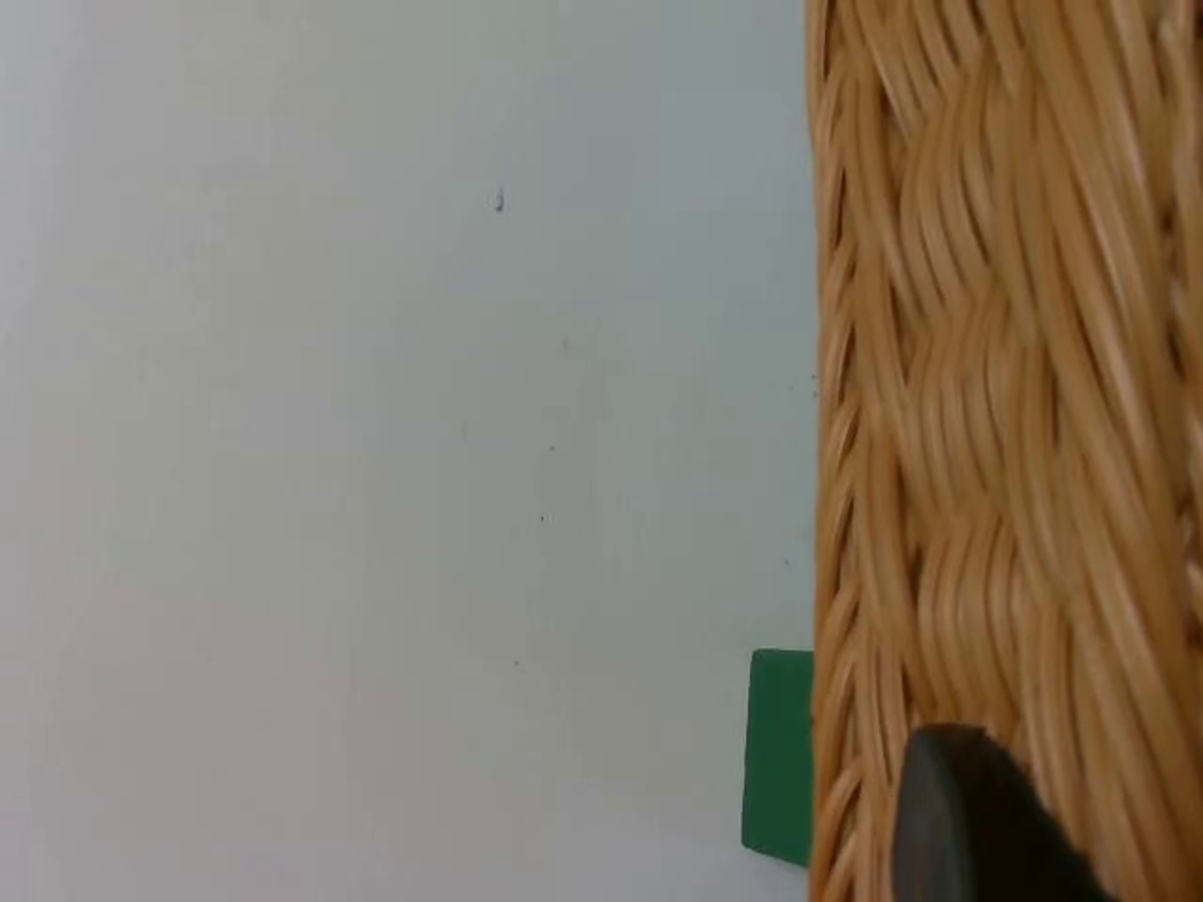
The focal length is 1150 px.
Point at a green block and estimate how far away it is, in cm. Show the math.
Position in the image: (775, 750)
Endpoints: (777, 649), (777, 859)
Size in the image = 859 - 649 = 210 px
Physical size ≈ 4.9 cm
Distance = focal length × physical size / size in the image = 1150 × 4.9 / 210 = 26.8 cm
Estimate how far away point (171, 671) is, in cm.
23.4
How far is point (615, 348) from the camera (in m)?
0.302
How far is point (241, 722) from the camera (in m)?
0.239
